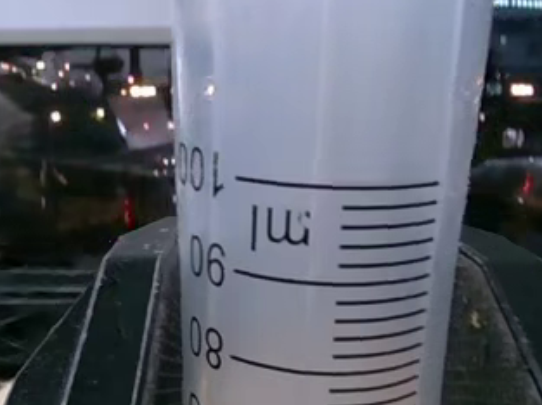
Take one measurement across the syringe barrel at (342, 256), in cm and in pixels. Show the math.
Actual size ≈ 2.9 cm
Edge pixels: (180, 256), (454, 256)
Size in pixels = 454 − 180 = 274 px
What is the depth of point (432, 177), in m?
0.067
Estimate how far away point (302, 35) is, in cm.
6.4
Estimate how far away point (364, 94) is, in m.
0.064
